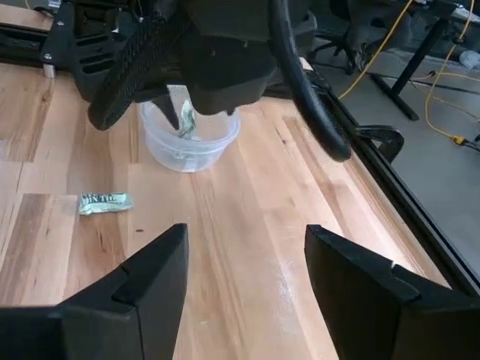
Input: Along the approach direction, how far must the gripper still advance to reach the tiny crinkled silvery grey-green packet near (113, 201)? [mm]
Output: 170 millimetres
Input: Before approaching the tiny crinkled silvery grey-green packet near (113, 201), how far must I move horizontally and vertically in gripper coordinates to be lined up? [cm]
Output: 10.8 centimetres left, 6.4 centimetres down
